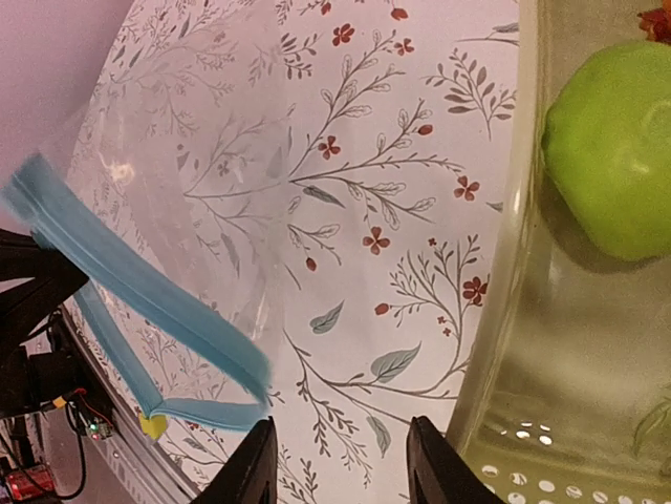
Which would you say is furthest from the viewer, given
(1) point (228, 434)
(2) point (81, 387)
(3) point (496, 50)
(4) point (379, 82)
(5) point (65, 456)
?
(5) point (65, 456)

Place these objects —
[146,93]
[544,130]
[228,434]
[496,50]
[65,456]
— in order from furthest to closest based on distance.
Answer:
1. [65,456]
2. [146,93]
3. [228,434]
4. [496,50]
5. [544,130]

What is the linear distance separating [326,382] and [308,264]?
70 millimetres

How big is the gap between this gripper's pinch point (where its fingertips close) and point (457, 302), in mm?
97

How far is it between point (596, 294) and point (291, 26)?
0.253 metres

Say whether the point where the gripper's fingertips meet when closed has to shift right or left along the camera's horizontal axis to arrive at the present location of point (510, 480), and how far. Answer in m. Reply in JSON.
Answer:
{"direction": "right", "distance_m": 0.076}

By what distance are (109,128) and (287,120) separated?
27.5cm

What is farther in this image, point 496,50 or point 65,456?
point 65,456

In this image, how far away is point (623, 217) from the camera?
0.085 metres

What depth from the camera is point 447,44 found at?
0.171m

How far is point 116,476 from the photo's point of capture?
1.094 ft

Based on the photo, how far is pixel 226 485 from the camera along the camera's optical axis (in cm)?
6.0

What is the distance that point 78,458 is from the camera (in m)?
0.402

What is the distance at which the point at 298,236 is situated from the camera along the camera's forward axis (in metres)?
0.212

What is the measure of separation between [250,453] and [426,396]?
0.401 feet

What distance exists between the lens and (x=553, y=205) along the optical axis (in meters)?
0.145

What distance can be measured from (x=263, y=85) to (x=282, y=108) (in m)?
0.029

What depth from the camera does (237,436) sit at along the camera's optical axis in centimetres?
23.3

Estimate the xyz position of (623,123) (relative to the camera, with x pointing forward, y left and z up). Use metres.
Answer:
(0.076, -0.082, 0.036)

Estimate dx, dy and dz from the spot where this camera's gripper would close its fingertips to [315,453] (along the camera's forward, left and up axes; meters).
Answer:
(0.108, 0.016, -0.076)

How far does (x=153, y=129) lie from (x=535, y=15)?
12.67 inches

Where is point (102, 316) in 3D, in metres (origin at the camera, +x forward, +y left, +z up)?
(0.148, 0.116, -0.033)

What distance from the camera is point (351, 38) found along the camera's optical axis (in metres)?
0.200

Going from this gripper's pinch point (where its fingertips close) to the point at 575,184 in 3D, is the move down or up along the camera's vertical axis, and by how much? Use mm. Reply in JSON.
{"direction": "up", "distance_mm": 73}

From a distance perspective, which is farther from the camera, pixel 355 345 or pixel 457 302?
pixel 355 345

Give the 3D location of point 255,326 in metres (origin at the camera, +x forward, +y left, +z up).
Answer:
(0.225, 0.053, -0.049)

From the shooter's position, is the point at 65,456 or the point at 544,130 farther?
the point at 65,456
